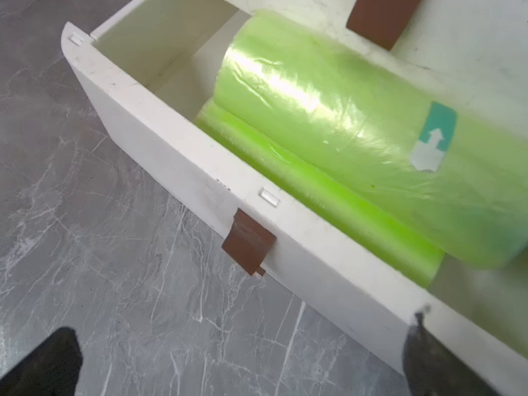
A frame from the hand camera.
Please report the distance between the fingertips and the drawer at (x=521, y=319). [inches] 5.5 inches
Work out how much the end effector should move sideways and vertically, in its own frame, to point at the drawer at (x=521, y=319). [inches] 5.0 inches to the right, then 1.7 inches down
